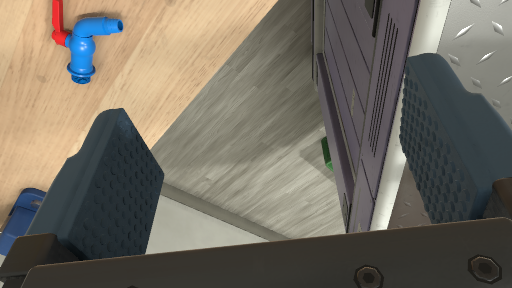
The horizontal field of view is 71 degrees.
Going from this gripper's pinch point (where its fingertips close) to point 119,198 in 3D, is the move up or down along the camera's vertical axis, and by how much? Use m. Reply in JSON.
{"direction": "down", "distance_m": 0.025}

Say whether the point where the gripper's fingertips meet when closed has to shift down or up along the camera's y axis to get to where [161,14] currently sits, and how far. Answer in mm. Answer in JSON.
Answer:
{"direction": "up", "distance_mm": 134}

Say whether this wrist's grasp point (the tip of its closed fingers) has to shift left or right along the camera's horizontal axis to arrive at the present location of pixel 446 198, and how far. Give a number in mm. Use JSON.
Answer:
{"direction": "right", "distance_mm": 46}

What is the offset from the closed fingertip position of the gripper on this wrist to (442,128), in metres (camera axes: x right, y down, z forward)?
(0.042, 0.003, -0.042)

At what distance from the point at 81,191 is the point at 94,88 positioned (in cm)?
40.2

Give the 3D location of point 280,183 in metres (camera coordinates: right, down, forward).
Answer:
(0.135, 0.217, 1.964)

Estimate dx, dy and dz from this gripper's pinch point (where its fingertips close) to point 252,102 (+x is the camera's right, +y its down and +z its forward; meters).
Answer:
(-0.019, -0.174, 1.434)

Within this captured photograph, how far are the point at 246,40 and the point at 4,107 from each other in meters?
0.98

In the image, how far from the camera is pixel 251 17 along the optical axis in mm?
391

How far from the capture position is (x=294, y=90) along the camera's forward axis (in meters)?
1.52

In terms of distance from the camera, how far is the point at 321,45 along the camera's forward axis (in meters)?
1.15

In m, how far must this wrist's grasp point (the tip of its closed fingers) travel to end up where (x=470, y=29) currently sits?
0.26

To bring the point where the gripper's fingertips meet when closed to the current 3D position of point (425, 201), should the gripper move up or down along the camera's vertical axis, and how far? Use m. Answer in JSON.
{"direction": "down", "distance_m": 0.025}

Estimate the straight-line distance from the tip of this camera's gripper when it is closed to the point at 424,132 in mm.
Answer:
53

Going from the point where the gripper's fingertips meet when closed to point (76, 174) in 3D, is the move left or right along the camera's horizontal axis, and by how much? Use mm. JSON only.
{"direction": "left", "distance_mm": 56}

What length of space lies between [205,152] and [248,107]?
0.36 metres

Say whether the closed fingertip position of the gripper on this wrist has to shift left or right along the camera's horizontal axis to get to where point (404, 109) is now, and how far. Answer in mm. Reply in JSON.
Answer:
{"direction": "right", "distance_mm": 46}

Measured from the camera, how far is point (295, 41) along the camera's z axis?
1.36 m

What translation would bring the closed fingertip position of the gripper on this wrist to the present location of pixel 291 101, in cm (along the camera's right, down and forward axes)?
(15.1, -17.8, 142.9)

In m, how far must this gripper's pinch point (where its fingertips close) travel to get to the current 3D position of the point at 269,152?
1.66
